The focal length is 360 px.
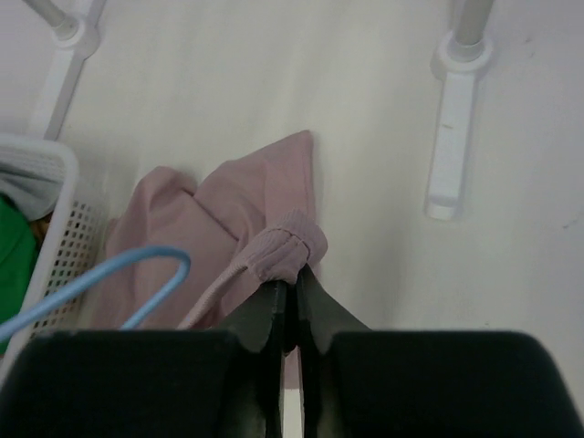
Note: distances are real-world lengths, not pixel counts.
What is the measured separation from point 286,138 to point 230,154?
0.238ft

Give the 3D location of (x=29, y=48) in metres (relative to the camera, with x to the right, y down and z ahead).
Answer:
(-0.400, -0.262, 0.532)

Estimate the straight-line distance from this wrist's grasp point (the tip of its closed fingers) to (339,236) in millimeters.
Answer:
238

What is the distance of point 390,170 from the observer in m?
0.387

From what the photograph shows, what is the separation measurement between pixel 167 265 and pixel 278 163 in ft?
0.560

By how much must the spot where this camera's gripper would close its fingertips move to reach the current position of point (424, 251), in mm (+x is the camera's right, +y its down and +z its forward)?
(133, 9, 213)

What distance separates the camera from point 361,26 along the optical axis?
0.432m

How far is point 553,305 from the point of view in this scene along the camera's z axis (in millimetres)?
329

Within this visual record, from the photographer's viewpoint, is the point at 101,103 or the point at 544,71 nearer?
the point at 544,71

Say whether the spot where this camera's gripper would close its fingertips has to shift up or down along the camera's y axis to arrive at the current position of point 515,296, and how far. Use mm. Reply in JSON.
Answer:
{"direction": "down", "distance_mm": 50}

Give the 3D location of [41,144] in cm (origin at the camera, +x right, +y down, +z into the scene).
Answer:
(-25.4, -7.8, 35.3)

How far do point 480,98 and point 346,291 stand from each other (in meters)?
0.255

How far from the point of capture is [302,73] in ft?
1.422

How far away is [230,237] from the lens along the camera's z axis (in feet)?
1.311

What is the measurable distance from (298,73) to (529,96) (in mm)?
256

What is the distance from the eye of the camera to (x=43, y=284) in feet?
1.051

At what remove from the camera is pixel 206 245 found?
40.2 centimetres

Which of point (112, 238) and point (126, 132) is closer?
point (112, 238)

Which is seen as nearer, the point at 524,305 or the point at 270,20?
the point at 524,305

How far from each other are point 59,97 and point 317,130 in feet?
1.172

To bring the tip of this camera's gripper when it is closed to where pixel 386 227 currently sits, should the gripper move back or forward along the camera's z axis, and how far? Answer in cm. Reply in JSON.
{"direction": "forward", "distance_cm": 22.5}

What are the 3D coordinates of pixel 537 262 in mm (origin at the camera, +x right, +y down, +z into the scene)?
(232, 38, 340)

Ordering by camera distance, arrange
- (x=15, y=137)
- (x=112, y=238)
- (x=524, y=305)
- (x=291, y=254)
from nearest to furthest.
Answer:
(x=291, y=254) → (x=524, y=305) → (x=15, y=137) → (x=112, y=238)

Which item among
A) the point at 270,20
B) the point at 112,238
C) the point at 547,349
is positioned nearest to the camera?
the point at 547,349

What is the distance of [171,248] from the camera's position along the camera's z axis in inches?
15.84

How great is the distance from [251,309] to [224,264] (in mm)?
306

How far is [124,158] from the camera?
457 mm
